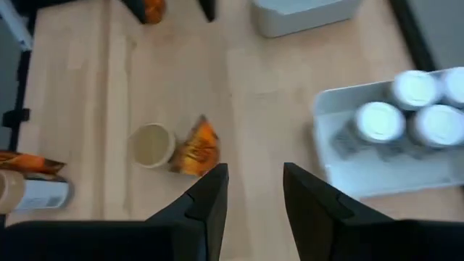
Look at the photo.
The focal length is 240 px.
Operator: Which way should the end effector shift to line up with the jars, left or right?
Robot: Right
